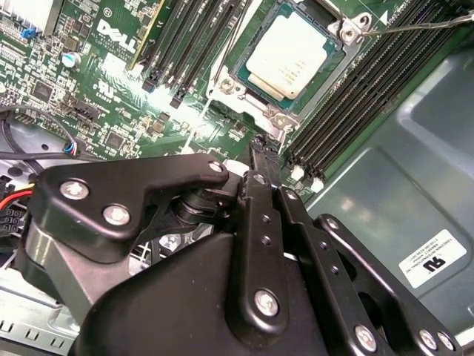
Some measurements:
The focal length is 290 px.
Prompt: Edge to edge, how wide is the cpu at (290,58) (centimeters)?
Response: 4.3 cm

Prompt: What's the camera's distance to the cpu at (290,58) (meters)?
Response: 0.191 m

